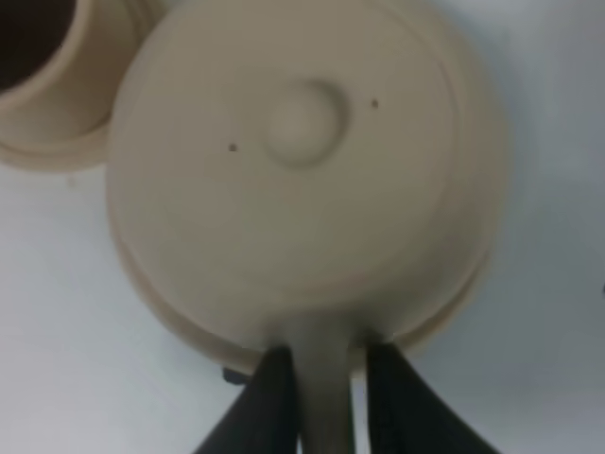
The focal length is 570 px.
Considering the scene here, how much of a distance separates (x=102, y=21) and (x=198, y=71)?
0.030 metres

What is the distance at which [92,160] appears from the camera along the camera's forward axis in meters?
0.167

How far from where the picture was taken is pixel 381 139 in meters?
0.121

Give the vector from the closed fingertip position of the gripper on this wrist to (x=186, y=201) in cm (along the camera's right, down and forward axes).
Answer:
(-2.7, -3.5, 0.0)

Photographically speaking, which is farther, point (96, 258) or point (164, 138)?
point (96, 258)

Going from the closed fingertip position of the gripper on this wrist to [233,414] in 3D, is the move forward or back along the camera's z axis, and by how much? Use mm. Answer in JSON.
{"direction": "back", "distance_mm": 29}

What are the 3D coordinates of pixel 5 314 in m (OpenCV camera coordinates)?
(-0.085, 0.024, 0.166)

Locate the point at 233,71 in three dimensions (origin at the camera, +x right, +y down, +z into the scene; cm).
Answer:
(-1.5, -3.4, 12.4)

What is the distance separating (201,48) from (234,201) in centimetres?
3.5

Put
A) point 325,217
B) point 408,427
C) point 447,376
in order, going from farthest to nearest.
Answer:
point 447,376 → point 325,217 → point 408,427

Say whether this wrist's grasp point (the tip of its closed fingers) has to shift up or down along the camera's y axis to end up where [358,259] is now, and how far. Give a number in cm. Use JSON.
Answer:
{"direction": "up", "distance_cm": 2.4}

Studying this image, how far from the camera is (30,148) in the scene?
0.534 ft

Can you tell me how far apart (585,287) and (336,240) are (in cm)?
8.9

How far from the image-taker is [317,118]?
0.120m

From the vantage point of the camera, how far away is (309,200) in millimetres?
118

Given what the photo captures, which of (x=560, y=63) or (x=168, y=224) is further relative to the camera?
(x=560, y=63)

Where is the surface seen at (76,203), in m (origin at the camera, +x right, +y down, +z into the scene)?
(-0.066, -0.007, 0.168)

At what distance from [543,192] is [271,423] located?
0.113m

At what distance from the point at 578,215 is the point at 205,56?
0.372 feet

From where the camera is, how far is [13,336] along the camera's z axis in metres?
0.165

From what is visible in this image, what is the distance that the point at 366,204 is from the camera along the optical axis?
118 mm

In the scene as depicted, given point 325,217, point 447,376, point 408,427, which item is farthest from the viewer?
point 447,376

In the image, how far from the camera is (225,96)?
4.84 inches

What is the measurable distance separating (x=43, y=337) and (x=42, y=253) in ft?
0.078

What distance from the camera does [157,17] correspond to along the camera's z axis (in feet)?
0.532

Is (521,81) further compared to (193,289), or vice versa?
(521,81)

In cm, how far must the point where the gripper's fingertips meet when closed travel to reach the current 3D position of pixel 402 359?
2.1
